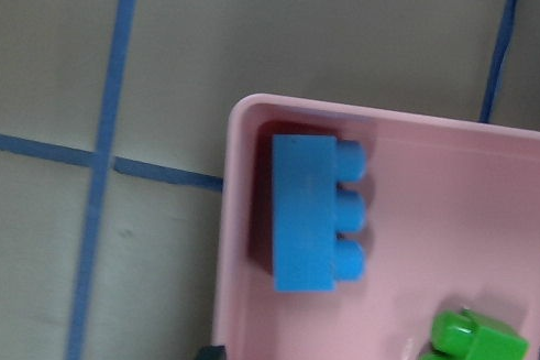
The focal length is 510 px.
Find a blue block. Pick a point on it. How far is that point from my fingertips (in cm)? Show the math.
Where the fingertips would meet: at (386, 352), depth ~ 16.0 cm
Blue block: at (313, 210), depth ~ 31.0 cm
Ahead = object depth - fingertip depth = 31.0 - 16.0 = 15.0 cm
Right of the fingertips ~ -3.3 cm
Down from the fingertips ~ -3.2 cm
Straight-line distance = sqrt(ahead**2 + right**2 + down**2) = sqrt(15.0**2 + (-3.3)**2 + (-3.2)**2) = 15.7 cm
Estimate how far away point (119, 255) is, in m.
0.332
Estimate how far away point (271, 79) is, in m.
0.335
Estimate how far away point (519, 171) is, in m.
0.359
